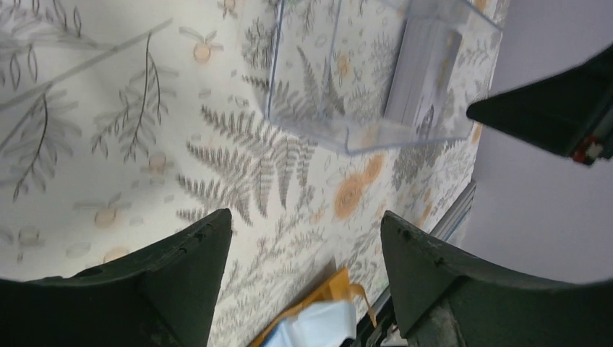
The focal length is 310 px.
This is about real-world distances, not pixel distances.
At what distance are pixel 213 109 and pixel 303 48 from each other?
70 millimetres

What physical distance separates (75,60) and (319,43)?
13.3 cm

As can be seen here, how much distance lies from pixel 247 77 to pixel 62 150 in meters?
0.091

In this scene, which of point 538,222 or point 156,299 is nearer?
point 156,299

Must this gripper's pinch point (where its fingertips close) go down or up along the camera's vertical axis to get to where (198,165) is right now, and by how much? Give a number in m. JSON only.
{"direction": "up", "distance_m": 0.025}

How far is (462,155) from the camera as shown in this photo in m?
0.519

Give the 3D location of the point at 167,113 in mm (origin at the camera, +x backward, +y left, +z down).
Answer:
(-144, 66, -30)

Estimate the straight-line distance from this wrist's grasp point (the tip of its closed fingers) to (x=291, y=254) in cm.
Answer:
11.9

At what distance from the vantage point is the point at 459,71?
1.261 ft

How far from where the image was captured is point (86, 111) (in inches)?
4.79

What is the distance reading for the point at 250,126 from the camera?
18.2 cm

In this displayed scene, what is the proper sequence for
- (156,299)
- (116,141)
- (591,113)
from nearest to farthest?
(156,299) → (116,141) → (591,113)

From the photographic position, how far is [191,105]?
15.2 cm

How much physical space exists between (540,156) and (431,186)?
245 mm

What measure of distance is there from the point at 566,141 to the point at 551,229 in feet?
1.615

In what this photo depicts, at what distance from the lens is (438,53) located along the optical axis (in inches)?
9.98

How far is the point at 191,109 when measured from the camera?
0.501 ft

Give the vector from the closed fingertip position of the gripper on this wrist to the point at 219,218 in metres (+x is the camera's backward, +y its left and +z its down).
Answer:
(0.019, 0.035, -0.001)

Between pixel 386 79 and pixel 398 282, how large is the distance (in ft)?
0.652

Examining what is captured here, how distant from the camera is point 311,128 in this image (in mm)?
222

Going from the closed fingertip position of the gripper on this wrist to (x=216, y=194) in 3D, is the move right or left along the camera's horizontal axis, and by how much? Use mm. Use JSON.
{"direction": "left", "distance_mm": 51}

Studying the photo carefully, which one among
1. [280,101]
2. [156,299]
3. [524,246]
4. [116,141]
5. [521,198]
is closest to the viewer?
[156,299]

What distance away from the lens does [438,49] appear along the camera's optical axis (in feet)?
0.823

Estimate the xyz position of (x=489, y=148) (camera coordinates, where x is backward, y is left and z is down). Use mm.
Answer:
(-595, -350, -54)

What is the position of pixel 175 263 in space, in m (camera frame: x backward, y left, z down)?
(-0.087, 0.037, 0.024)

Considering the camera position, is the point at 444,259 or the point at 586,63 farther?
the point at 586,63

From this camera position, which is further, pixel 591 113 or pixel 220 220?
pixel 591 113
